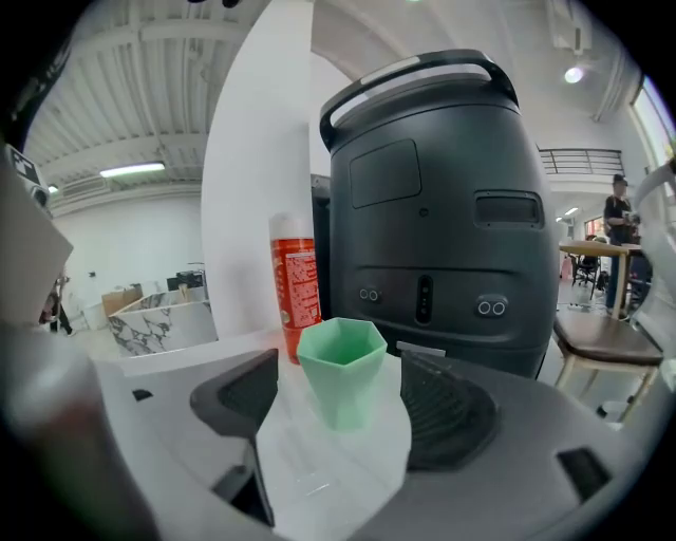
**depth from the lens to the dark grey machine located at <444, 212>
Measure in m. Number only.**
0.227

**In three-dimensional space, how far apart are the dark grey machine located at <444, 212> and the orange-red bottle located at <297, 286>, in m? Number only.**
0.257

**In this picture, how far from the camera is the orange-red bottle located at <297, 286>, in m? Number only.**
0.189

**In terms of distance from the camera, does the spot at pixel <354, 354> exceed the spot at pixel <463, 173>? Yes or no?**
no

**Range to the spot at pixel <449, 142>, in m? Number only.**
0.197

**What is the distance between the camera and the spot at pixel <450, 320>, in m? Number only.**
0.238

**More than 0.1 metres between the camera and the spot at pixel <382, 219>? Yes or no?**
yes

